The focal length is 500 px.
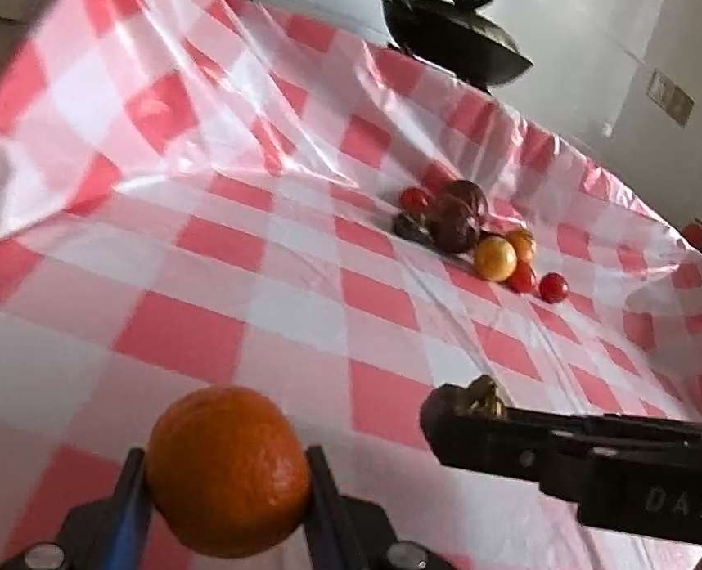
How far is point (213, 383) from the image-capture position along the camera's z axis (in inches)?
8.22

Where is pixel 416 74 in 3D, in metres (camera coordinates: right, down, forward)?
(0.091, -0.257, 0.581)

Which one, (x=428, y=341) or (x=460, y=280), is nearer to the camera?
(x=428, y=341)

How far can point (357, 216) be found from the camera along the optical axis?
49.5cm

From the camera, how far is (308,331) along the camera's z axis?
27.6 cm

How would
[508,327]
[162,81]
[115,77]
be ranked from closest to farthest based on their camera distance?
1. [115,77]
2. [162,81]
3. [508,327]

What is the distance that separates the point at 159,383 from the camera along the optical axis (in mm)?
193

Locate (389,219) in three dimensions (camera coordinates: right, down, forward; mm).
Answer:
(42, -69, 532)

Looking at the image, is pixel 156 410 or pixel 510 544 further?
pixel 510 544

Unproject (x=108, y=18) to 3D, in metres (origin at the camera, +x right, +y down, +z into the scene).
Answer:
(-0.149, -0.186, 0.277)

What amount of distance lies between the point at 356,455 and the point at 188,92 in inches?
12.09

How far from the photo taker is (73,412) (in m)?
0.160

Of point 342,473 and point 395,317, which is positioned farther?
point 395,317

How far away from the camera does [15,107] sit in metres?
0.219

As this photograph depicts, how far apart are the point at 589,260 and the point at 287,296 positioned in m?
0.545

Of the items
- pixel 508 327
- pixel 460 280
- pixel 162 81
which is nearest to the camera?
pixel 162 81

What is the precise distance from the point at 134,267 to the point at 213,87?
24.8 cm

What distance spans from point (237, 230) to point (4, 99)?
184 mm

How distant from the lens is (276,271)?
32.1 cm

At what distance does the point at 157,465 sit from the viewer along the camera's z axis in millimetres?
94

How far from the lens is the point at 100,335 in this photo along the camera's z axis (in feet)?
0.658

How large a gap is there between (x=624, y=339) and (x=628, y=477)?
0.592 m

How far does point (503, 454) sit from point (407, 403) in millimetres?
107
